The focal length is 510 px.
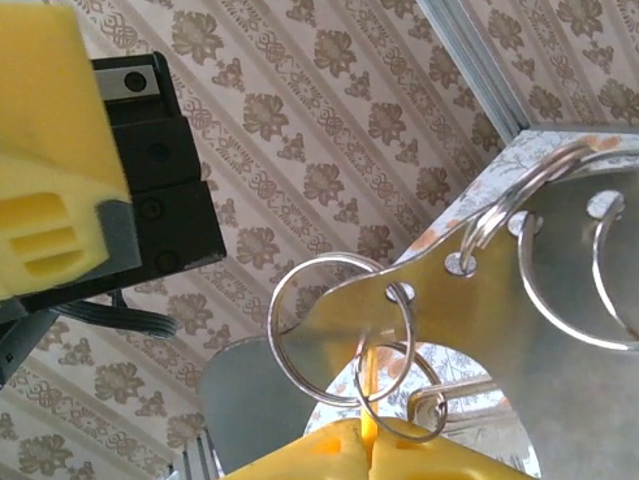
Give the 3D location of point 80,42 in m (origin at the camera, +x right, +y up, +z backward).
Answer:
(-0.039, 0.032, -0.086)

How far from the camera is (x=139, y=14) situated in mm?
673

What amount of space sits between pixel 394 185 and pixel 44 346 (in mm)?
567

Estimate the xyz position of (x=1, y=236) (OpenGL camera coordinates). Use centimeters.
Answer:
(-5.1, 0.1, -8.5)

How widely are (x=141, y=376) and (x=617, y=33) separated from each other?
792 millimetres

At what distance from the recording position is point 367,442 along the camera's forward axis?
3.11 inches

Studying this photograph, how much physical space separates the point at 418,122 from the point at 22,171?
80.5cm

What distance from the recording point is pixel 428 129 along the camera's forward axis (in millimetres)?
840

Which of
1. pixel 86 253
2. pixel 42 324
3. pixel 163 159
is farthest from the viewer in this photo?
pixel 42 324

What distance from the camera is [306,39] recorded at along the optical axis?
745 millimetres

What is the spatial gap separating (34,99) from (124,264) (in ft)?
0.14

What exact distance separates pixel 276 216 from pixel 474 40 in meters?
0.42

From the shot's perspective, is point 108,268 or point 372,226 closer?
point 108,268

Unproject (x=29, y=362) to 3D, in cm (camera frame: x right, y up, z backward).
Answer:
(-39.4, -16.7, -71.7)

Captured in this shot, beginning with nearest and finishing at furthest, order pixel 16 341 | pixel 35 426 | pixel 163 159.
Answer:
pixel 163 159
pixel 16 341
pixel 35 426

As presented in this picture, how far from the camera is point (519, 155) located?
2.536ft

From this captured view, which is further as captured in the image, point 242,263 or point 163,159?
point 242,263

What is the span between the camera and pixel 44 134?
7.6 cm

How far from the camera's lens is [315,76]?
0.76 metres

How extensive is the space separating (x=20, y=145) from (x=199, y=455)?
2.586 feet

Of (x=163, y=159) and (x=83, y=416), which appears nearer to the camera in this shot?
(x=163, y=159)

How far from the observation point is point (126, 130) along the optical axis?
0.14 metres

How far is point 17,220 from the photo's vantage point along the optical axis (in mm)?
83
